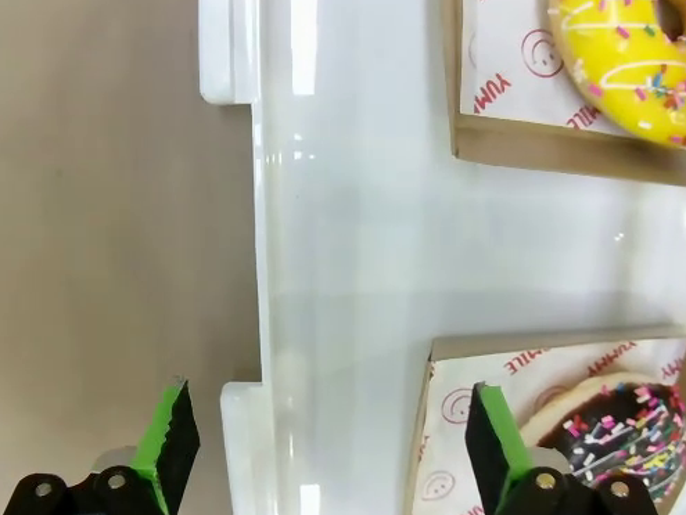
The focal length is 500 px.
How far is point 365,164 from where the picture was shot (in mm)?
175

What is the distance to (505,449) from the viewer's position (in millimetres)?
106

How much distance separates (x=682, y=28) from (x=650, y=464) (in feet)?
0.574

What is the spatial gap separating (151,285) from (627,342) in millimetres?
206

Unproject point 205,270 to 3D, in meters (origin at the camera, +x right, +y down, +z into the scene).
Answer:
(-0.054, 0.005, 0.192)

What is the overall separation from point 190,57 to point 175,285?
3.52 inches

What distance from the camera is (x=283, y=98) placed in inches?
6.51

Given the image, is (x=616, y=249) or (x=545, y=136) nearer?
(x=545, y=136)

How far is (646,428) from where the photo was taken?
0.554ft

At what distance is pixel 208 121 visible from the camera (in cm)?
17.5

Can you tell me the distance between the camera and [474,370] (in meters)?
0.199

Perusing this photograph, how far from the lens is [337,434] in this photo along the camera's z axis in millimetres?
206

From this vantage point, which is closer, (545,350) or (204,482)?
(545,350)

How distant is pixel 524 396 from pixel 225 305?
0.436 feet

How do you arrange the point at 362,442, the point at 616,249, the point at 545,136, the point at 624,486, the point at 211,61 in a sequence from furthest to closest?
the point at 362,442 > the point at 616,249 > the point at 545,136 > the point at 211,61 > the point at 624,486

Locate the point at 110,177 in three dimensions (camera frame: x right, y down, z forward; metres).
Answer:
(-0.090, -0.031, 0.179)

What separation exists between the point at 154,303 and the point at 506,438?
146 mm

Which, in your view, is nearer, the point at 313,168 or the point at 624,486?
the point at 624,486

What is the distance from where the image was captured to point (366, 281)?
0.615ft

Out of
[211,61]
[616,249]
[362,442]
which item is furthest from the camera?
[362,442]

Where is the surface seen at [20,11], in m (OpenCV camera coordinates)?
(-0.129, -0.101, 0.156)

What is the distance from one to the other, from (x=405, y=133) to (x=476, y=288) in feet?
0.214

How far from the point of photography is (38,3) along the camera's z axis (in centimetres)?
15.6
